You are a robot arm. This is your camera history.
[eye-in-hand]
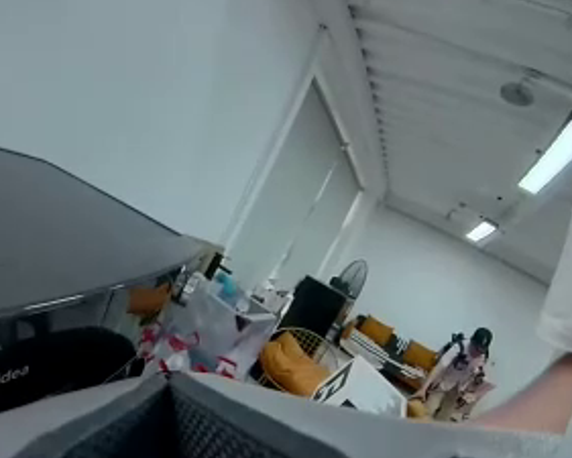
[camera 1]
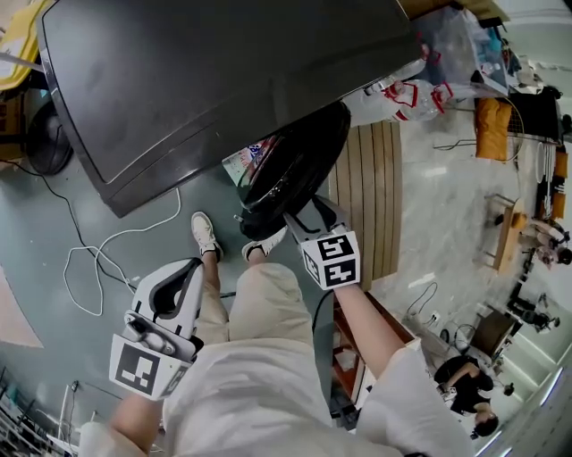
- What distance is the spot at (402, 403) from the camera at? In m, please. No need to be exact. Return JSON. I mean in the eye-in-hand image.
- {"answer_m": 0.3}
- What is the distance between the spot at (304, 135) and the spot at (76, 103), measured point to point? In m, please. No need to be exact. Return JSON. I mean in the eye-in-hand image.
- {"answer_m": 2.3}
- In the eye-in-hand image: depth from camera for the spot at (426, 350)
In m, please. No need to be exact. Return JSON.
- {"answer_m": 5.3}
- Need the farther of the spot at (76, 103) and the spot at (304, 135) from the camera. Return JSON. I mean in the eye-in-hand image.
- {"answer": "spot at (304, 135)"}
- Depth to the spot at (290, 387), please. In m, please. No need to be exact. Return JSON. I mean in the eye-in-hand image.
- {"answer_m": 1.9}
